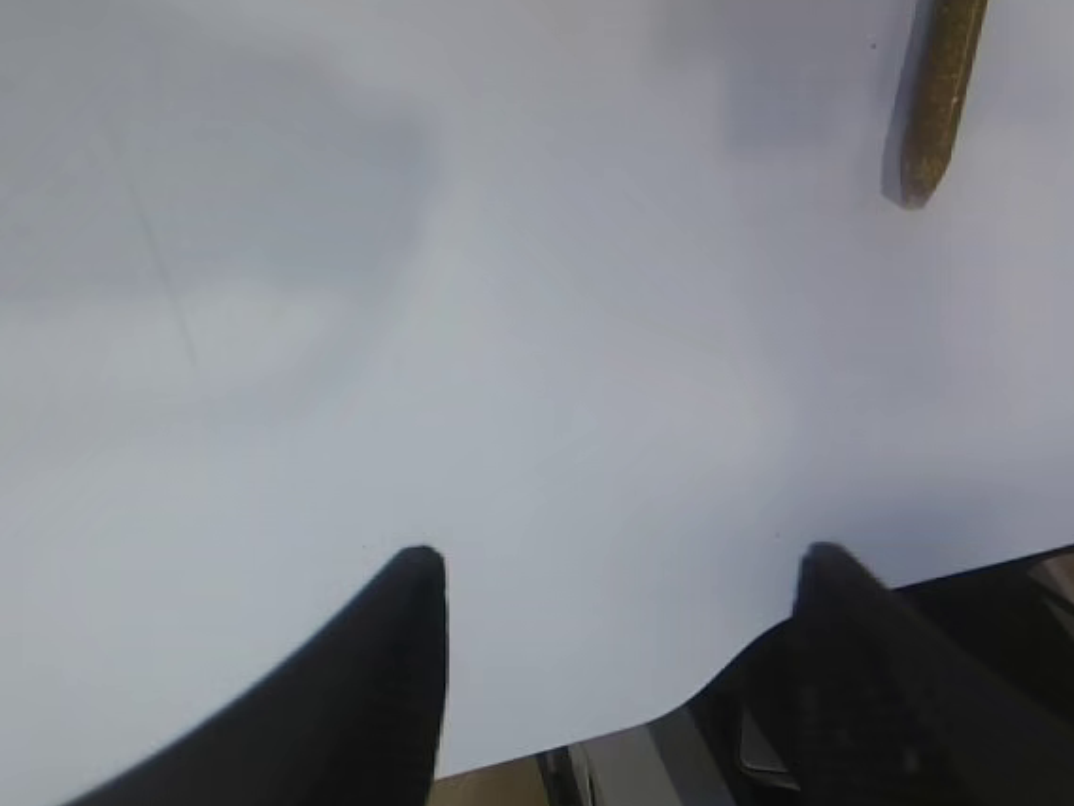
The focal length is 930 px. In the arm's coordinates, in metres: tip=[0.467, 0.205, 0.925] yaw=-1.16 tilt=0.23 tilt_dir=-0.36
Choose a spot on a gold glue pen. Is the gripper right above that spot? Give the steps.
Gold glue pen: at (946, 67)
Going straight down, the gripper lands at: (530, 366)
Offset right in the image ≈ 0.118 m
Offset up in the image ≈ 0.085 m
Image right, in the arm's axes = (cos(yaw), sin(yaw)) = (cos(-1.16), sin(-1.16)) = (0.399, -0.917)
Image up, in the arm's axes = (-sin(yaw), cos(yaw)) = (0.917, 0.399)
Move = offset right · image right + offset up · image up = 0.118 · (0.399, -0.917) + 0.085 · (0.917, 0.399) = (0.125, -0.074) m
New position = tip + move = (0.467, 0.205) + (0.125, -0.074) = (0.592, 0.131) m
Length of the move = √(0.125² + (-0.074)²) = 0.145 m
Lined up (within 0.02 m)? 0.145 ≥ 0.02, so no
